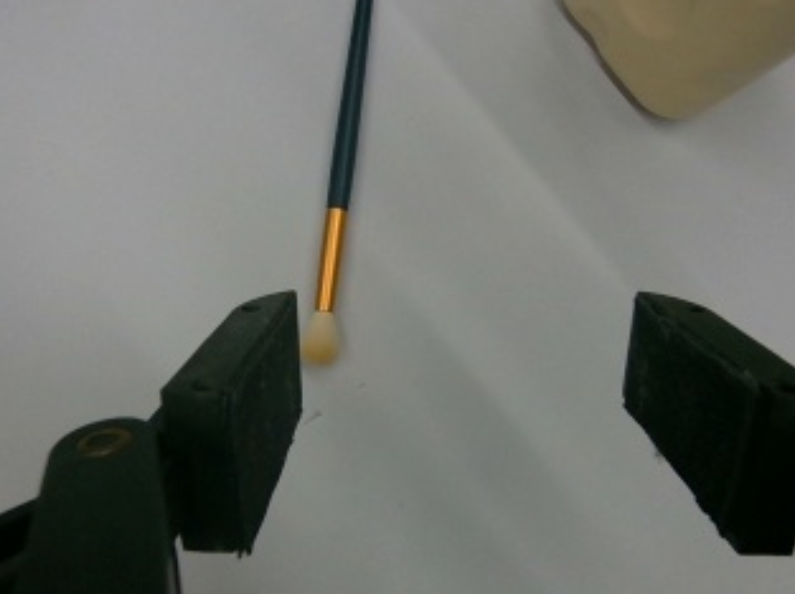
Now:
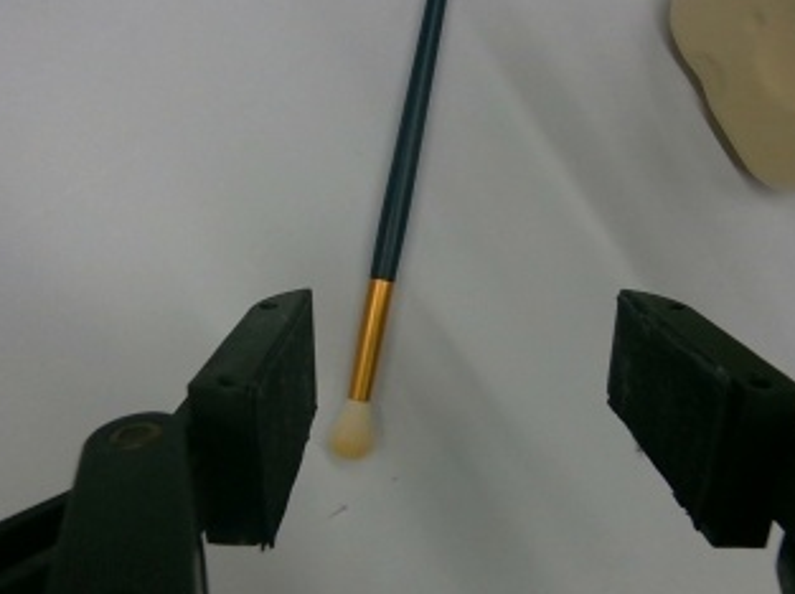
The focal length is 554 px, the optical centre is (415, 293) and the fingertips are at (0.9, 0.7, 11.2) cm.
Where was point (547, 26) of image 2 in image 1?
[460, 4]
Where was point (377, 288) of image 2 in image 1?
[334, 217]
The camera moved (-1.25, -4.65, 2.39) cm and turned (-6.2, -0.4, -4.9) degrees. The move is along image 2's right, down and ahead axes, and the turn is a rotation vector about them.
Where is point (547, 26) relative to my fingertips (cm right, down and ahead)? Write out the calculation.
Same point in image 1: (460, 4)
Lens distortion: small
Corrected for the turn = (460, 4) rotated by (6.2, 0.4, 4.9) degrees = (496, -72)
Disparity in y = -72 - 26 = -98 px
Pixels from centre = -72 - 293 = -365 px
Depth = (focal length * move down - pixels from centre * move ahead) / disparity = (554 * (-4.65) - (-365) * 2.39) / (-98) = (-2576.1 - (-872.35)) / (-98) = -1703.75 / (-98) = 17.4 cm
Right of the camera = (x - centre x) * depth / focal length = (547 - 415) * 17.4 / 554 = 4.1 cm
Down from the camera = (y - centre y) * depth / focal length = (26 - 293) * 17.4 / 554 = -8.4 cm
Offset = (right, down, depth) - fingertips = (4.1, -8.4, 17.4) - (0.9, 0.7, 11.2) = (3.2, -9.1, 6.2) cm
Is that point where the fingertips would close? no
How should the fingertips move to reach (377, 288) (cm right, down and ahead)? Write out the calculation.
Same point in image 1: (334, 217)
Lens distortion: small
Corrected for the turn = (334, 217) rotated by (6.2, 0.4, 4.9) degrees = (346, 148)
Disparity in y = 148 - 288 = -140 px
Pixels from centre = 148 - 293 = -145 px
Depth = (focal length * move down - pixels from centre * move ahead) / disparity = (554 * (-4.65) - (-145) * 2.39) / (-140) = (-2576.1 - (-346.55)) / (-140) = -2229.55 / (-140) = 15.9 cm
Right of the camera = (x - centre x) * depth / focal length = (377 - 415) * 15.9 / 554 = -1.1 cm
Down from the camera = (y - centre y) * depth / focal length = (288 - 293) * 15.9 / 554 = -0.1 cm
Offset = (right, down, depth) - fingertips = (-1.1, -0.1, 15.9) - (0.9, 0.7, 11.2) = (-2.0, -0.8, 4.7) cm
Is that point where the fingertips would close? no
